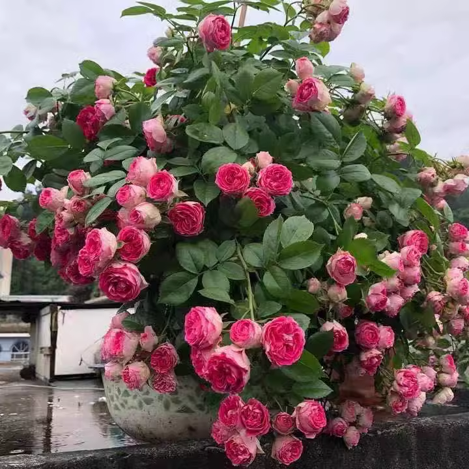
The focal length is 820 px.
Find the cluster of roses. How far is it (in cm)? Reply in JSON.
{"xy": [138, 358], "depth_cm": 104.6}
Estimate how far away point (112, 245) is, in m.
0.97
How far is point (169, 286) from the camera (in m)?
1.03
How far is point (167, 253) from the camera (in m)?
1.08
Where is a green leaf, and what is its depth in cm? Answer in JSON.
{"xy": [271, 240], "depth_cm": 100.7}
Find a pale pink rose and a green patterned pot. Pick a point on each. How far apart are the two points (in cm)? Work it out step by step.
Pale pink rose: pixel (283, 341), depth ≈ 91.3 cm
Green patterned pot: pixel (160, 412), depth ≈ 116.3 cm
Difference across the image ≈ 20.7 cm
Depth difference = 116.3 - 91.3 = 25.0 cm
Straight-line distance = sqrt(difference across the image^2 + depth difference^2) = sqrt(20.7^2 + 25.0^2) = 32.5 cm
